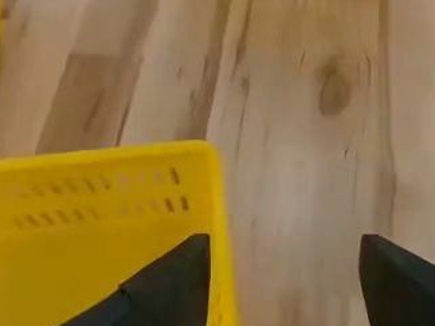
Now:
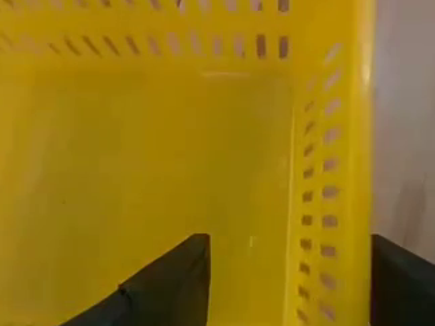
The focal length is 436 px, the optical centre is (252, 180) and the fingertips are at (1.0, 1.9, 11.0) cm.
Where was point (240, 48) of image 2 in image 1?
[155, 208]
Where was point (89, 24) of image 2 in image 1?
[46, 206]
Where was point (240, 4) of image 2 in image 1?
[149, 184]
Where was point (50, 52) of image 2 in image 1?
[16, 226]
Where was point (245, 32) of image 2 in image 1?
[155, 199]
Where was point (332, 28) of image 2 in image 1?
[209, 191]
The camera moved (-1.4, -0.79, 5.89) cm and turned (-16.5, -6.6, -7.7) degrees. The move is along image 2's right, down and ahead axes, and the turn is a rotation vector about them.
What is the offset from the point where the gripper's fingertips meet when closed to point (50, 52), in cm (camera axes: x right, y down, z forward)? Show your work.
Match in image 1: (16, 226)
Lens distortion: small
Corrected for the turn = (16, 226) rotated by (16.5, 6.6, 7.7) degrees = (78, 72)
Disparity in x = 78 - 50 = 28 px
Pixels from centre = 78 - 252 = -174 px
Depth = (focal length × move right - pixels from centre × move ahead) / disparity = (436 × (-1.4) - (-174) × 5.89) / 28 = (-610.4 - (-1024.86)) / 28 = 414.46 / 28 = 14.8 cm
Right of the camera = (x - centre x) × depth / focal length = (50 - 252) × 14.8 / 436 = -6.9 cm
Down from the camera = (y - centre y) × depth / focal length = (52 - 180) × 14.8 / 436 = -4.3 cm
From the fingertips = (right, down, depth) - fingertips = (-6.9, -4.3, 14.8) - (1.0, 1.9, 11.0) = (-7.9, -6.2, 3.8) cm
Between the fingers? no
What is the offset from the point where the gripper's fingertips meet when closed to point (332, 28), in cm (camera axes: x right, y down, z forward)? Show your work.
Match in image 1: (209, 191)
Lens distortion: small
Corrected for the turn = (209, 191) rotated by (16.5, 6.6, 7.7) degrees = (266, 61)
Disparity in x = 266 - 332 = -66 px
Pixels from centre = 266 - 252 = 14 px
Depth = (focal length × move right - pixels from centre × move ahead) / disparity = (436 × (-1.4) - 14 × 5.89) / (-66) = (-610.4 - 82.46) / (-66) = -692.86 / (-66) = 10.5 cm
Right of the camera = (x - centre x) × depth / focal length = (332 - 252) × 10.5 / 436 = 1.9 cm
Down from the camera = (y - centre y) × depth / focal length = (28 - 180) × 10.5 / 436 = -3.7 cm
From the fingertips = (right, down, depth) - fingertips = (1.9, -3.7, 10.5) - (1.0, 1.9, 11.0) = (0.9, -5.6, -0.5) cm
Between the fingers? no
